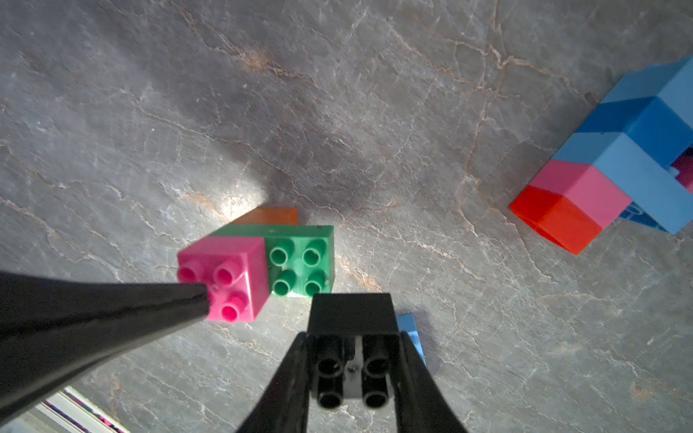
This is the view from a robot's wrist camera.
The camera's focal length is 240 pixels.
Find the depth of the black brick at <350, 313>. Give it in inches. Close to 3.4 in.
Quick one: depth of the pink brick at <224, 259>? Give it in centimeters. The pink brick at <224, 259> sits about 10.5 cm away.
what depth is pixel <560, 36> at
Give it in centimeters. Maybe 13.9 cm.
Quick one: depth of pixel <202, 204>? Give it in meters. Maybe 0.179 m.
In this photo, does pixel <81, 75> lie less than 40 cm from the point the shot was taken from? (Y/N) Y
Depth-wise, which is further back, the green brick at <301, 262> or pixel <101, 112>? I think pixel <101, 112>.
